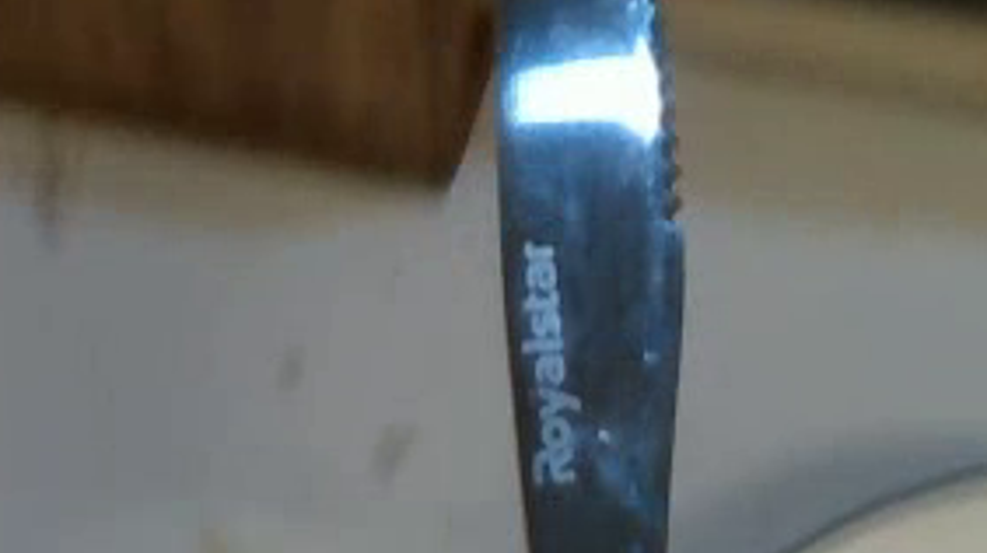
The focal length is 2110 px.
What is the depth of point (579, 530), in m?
0.173
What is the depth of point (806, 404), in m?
0.400
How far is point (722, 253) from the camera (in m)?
0.415
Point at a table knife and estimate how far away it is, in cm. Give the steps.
Position in the image: (582, 348)
Edge pixels: (513, 364), (678, 356)
Span in the image = sqrt((678 - 513)^2 + (364 - 356)^2) = 165 px
True span ≈ 1.3 cm
Depth = focal length * true span / span in the image = 2110 * 1.3 / 165 = 16.6 cm
